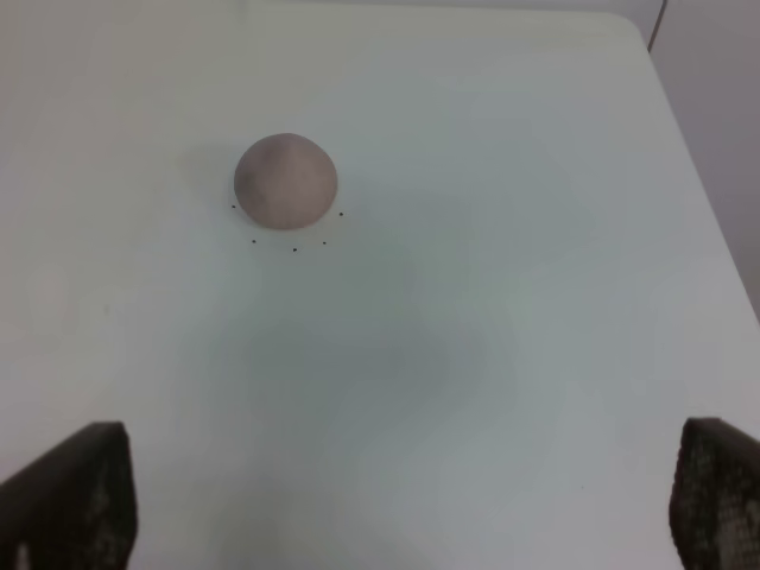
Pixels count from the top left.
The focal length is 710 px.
1. The peach: how wide (centimetres)?
7.0 cm
